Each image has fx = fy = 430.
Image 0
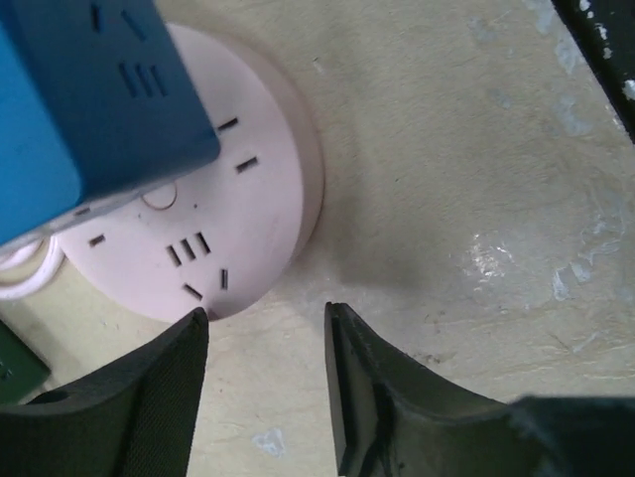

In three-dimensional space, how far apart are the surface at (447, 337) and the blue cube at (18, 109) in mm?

150

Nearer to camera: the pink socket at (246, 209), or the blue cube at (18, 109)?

blue cube

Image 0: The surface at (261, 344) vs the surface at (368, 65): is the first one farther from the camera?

Yes

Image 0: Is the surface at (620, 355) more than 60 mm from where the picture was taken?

Yes

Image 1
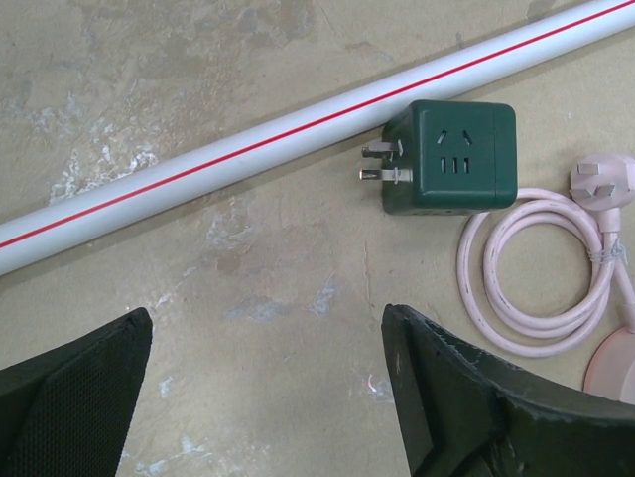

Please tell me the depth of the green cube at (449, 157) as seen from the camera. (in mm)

220

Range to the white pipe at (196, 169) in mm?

227

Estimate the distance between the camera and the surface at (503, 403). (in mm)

71

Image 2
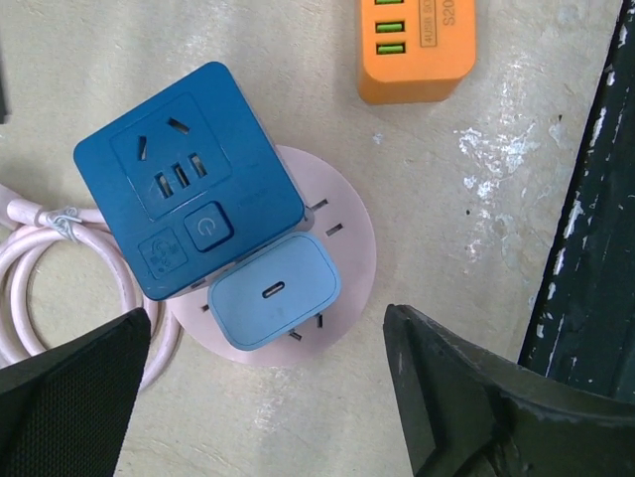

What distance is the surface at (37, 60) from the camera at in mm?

223

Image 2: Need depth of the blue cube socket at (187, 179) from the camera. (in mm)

132

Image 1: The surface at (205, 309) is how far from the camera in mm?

253

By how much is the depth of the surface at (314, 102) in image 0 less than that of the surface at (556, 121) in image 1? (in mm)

150

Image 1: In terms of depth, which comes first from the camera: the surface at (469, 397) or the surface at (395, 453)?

surface at (469, 397)

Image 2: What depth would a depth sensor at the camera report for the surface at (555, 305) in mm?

213

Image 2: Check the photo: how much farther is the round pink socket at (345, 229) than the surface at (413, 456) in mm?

75

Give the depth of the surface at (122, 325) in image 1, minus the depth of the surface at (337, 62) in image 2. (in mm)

-103

